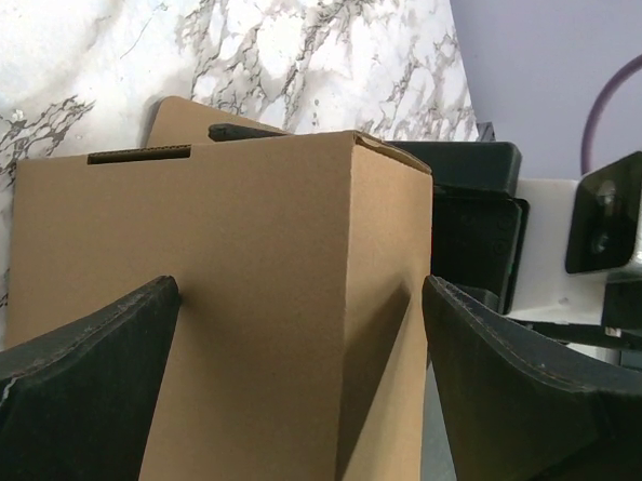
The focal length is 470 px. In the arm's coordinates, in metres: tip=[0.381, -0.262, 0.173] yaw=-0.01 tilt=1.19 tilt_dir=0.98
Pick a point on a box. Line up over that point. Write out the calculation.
Box: pixel (283, 221)
Spot straight below the gripper: (298, 286)
Error right in the picture ~ -0.018 m
Error up in the picture ~ 0.021 m
Picture right, in the arm's axes = (cos(yaw), sin(yaw)) = (cos(-0.01), sin(-0.01)) = (1.000, -0.010)
Picture up, in the arm's axes = (-sin(yaw), cos(yaw)) = (0.010, 1.000)
Move = error right * picture right + error up * picture up = -0.018 * (1.000, -0.010) + 0.021 * (0.010, 1.000) = (-0.018, 0.021) m
New position = tip + move = (0.381, -0.262) + (-0.018, 0.021) = (0.363, -0.241) m
Length of the move = sqrt((-0.018)**2 + 0.021**2) = 0.028 m
Already lined up (within 0.02 m)? 0.028 >= 0.02, so no
